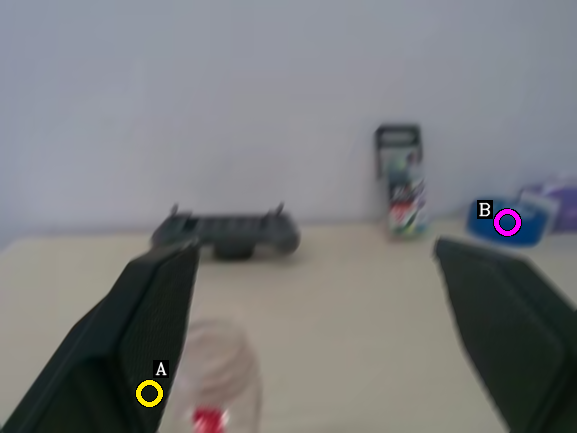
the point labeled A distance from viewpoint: 6.8 cm
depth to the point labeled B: 59.5 cm
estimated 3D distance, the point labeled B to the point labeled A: 65.8 cm
